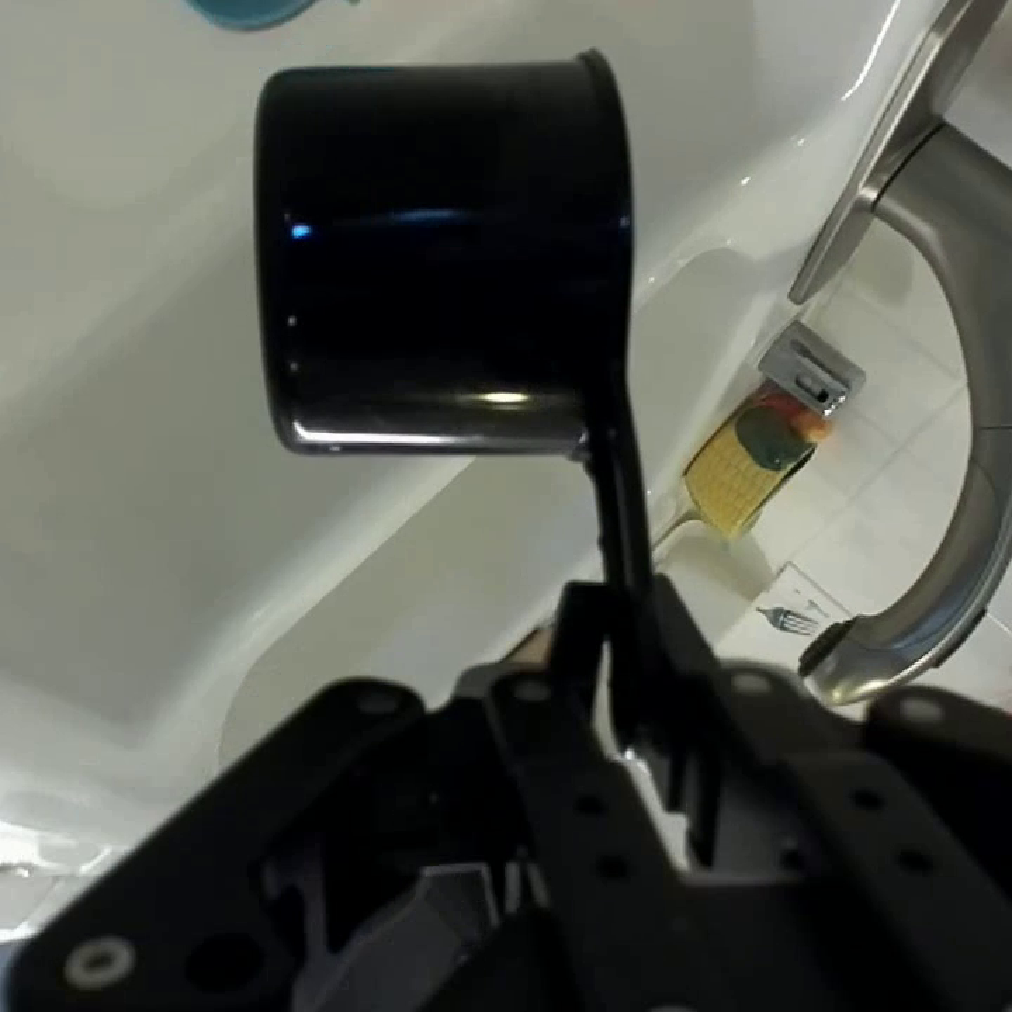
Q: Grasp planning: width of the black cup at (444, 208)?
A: 5.4 centimetres
